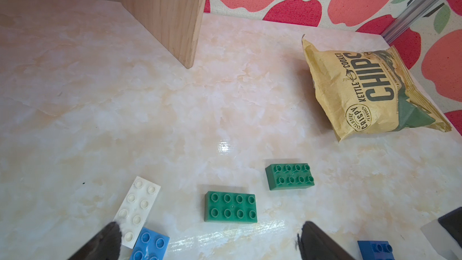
<question>Sweeping your eyes across the image from right to left, which do you reach first, the white brick seen at (138, 209) or the green brick seen at (230, 207)?</question>
<answer>The green brick</answer>
<question>If the white brick seen at (138, 209) is pushed straight away from the green brick seen at (230, 207), which way does the white brick seen at (138, 209) slide in the image, right or left?</question>
<answer>Left</answer>
